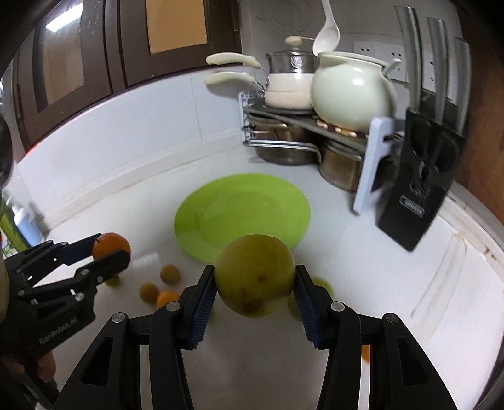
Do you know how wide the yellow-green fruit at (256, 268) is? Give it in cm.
4.3
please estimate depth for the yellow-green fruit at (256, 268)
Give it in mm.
94
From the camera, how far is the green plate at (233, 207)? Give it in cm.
34.0
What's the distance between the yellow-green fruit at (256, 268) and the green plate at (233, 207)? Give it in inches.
10.0
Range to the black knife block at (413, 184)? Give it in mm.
202
